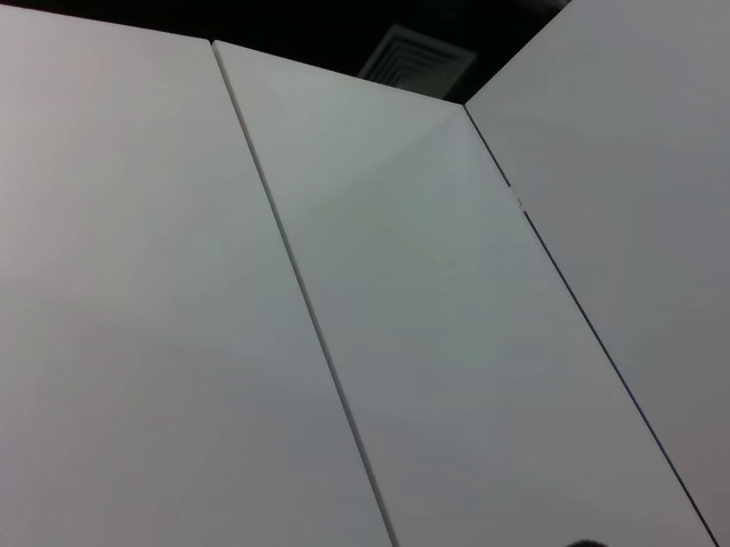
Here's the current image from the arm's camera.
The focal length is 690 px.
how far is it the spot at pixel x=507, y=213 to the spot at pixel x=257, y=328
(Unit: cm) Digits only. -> 41.9
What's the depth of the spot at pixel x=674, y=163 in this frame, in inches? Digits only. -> 29.6
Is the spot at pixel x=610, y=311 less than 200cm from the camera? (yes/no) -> Yes
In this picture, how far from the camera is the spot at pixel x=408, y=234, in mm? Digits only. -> 700
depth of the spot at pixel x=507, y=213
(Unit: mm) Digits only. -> 834
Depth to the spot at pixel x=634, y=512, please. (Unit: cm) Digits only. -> 65.1
